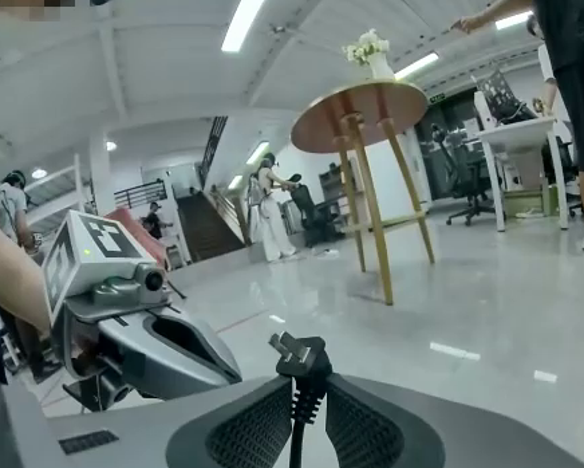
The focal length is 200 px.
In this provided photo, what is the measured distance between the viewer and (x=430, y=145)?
4.310 meters

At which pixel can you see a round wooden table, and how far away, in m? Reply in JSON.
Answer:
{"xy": [358, 117], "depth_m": 0.748}

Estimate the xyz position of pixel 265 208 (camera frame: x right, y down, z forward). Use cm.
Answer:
(-38.6, -37.9, 304.3)

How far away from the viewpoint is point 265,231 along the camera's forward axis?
3.076 m

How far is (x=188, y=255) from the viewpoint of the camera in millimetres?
4539

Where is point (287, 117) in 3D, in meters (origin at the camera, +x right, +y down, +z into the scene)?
(-0.126, -2.371, 3.993)

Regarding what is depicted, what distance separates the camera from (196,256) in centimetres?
502.4

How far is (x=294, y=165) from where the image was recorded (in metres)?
4.735

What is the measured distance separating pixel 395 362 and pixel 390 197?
365.4 centimetres

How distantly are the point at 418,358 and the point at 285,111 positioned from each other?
172.28 inches

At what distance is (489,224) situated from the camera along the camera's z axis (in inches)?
58.48

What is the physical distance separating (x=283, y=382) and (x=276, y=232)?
2.973m

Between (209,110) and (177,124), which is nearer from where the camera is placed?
(209,110)

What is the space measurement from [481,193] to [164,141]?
6186 millimetres

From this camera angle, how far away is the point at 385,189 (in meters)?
3.456

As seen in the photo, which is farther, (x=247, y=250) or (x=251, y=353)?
(x=247, y=250)

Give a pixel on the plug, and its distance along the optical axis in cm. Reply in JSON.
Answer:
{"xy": [299, 357], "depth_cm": 9.4}

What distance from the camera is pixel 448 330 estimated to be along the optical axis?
375mm

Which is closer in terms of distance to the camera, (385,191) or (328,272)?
(328,272)
